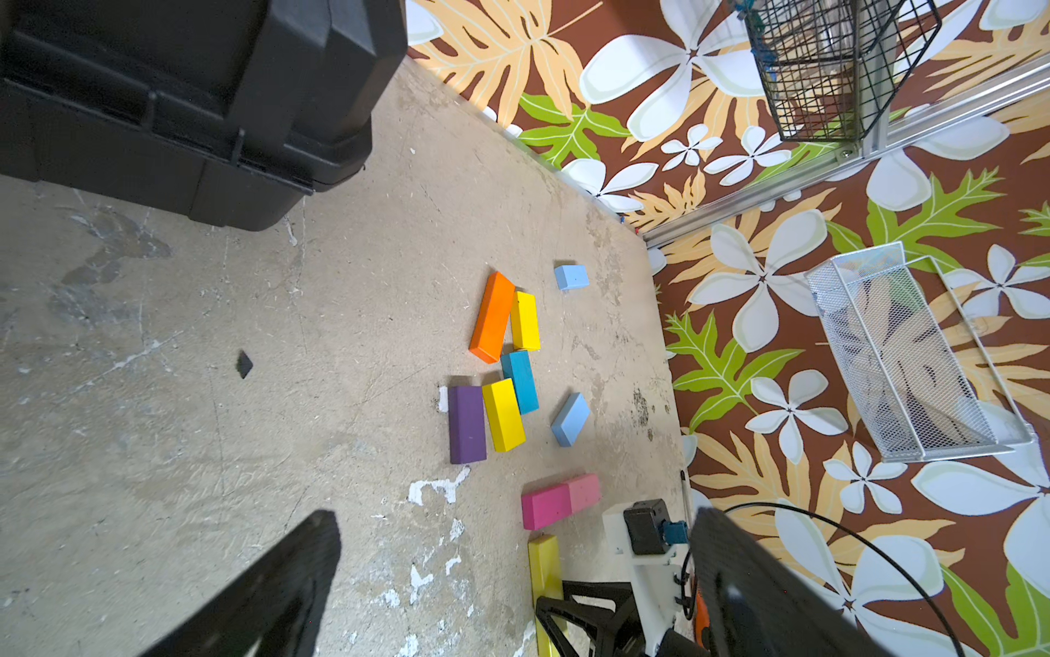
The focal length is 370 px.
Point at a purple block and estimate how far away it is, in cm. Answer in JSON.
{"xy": [465, 395], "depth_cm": 32.0}
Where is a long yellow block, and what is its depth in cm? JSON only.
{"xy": [544, 562], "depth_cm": 34.4}
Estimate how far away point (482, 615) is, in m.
0.30
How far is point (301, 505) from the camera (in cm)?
22.5
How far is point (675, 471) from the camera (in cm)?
64.3
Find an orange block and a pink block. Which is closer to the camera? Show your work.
Orange block: at (490, 329), depth ≈ 36.3 cm
Pink block: at (585, 489), depth ≈ 41.5 cm
Depths: 36.3 < 41.5
Closer: orange block
